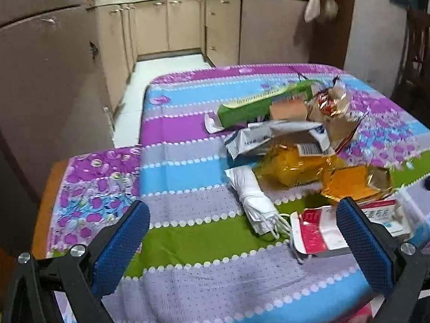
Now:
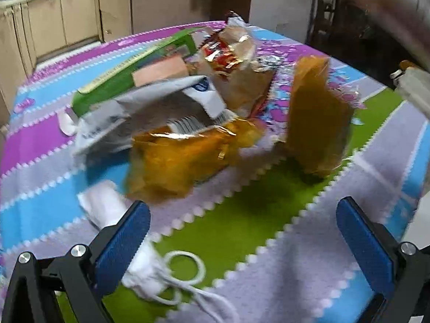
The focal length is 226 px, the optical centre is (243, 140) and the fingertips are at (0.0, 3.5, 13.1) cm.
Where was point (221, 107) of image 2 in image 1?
[328, 145]
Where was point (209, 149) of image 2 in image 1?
[313, 167]
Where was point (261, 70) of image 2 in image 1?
[351, 120]
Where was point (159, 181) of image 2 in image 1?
[279, 175]
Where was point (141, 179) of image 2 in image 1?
[271, 171]
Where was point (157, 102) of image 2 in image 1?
[293, 133]
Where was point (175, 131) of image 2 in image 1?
[300, 150]
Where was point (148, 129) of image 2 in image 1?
[282, 145]
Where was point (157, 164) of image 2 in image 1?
[282, 165]
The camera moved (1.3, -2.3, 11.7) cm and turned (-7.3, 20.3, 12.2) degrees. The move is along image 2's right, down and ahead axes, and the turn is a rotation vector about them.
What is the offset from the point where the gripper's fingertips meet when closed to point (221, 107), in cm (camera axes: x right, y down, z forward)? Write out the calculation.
In image 1: (328, 145)
Lens distortion: too large to triangulate
Depth by eye ≈ 16.7 cm
Right of the camera = (x - centre x) · depth / focal length = (221 - 243) · 16.7 / 226 = -1.6 cm
Down from the camera = (y - centre y) · depth / focal length = (107 - 140) · 16.7 / 226 = -2.4 cm
From the fingertips = (right, down, depth) - fingertips = (-1.6, -2.4, 16.7) - (0.0, 3.5, 13.1) = (-1.6, -5.9, 3.6) cm
If I closed now, would that point be between the fingertips? no
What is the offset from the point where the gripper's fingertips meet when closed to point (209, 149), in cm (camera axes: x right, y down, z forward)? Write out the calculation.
In image 1: (313, 167)
Lens distortion: too large to triangulate
Depth by eye ≈ 15.6 cm
Right of the camera = (x - centre x) · depth / focal length = (209 - 243) · 15.6 / 226 = -2.3 cm
Down from the camera = (y - centre y) · depth / focal length = (149 - 140) · 15.6 / 226 = 0.6 cm
From the fingertips = (right, down, depth) - fingertips = (-2.3, 0.6, 15.6) - (0.0, 3.5, 13.1) = (-2.3, -2.9, 2.5) cm
If I closed now, would that point be between the fingertips? no
